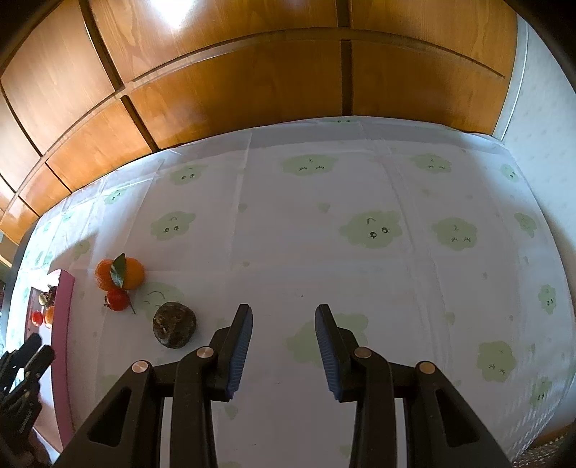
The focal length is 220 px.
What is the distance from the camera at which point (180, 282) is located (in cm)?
21.2

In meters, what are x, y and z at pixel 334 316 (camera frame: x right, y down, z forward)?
(0.043, 0.055, 0.176)

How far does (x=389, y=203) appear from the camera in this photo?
0.735 feet

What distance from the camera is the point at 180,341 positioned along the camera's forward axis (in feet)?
0.538

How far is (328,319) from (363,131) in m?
0.311

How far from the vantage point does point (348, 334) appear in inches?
3.53

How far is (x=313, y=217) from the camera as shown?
227mm

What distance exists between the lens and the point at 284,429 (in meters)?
0.133

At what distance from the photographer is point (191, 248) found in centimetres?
23.0

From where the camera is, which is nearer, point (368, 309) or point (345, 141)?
point (368, 309)

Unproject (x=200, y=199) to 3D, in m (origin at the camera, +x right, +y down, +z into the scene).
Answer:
(-0.107, -0.067, 0.265)

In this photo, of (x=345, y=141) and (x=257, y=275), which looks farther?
(x=345, y=141)

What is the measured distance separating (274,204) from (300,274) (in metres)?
0.089

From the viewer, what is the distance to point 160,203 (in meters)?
0.276

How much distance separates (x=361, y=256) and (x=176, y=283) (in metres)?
0.188

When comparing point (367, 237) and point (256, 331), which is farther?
point (367, 237)

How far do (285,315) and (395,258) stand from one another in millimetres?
116

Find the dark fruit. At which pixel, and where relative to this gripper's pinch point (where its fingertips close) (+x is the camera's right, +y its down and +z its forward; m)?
[175,325], offset (-0.094, 0.027, 0.037)
